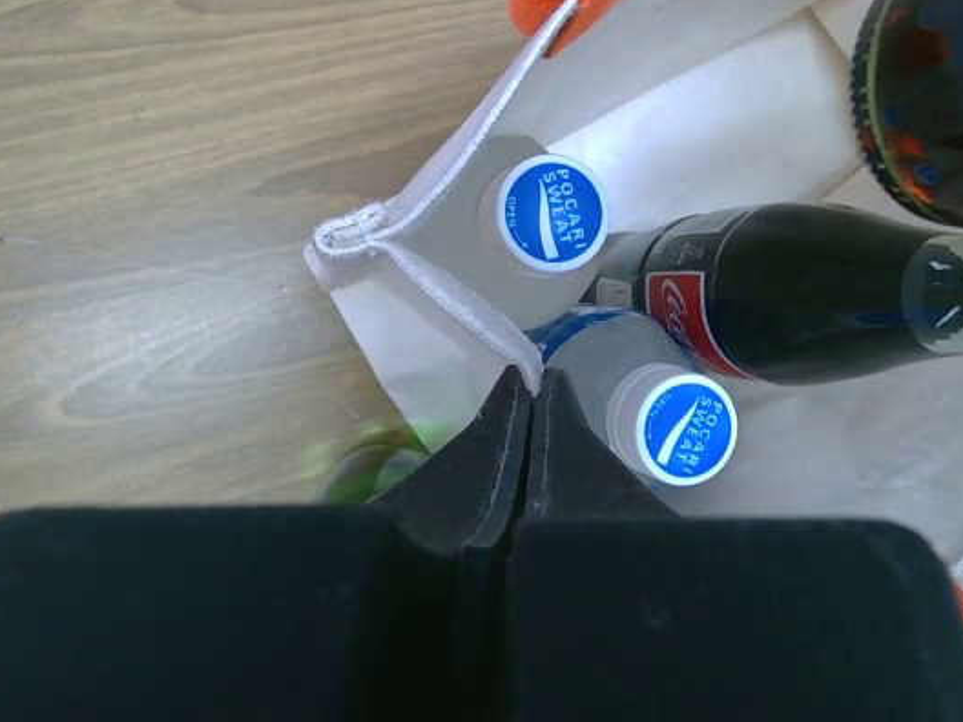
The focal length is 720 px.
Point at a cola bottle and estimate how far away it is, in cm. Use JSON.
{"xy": [788, 294], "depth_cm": 20.3}
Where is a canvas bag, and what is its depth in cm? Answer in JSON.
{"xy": [695, 84], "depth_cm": 41.5}
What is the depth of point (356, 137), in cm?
36.0
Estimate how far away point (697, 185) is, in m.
0.414
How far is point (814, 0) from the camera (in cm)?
41.1
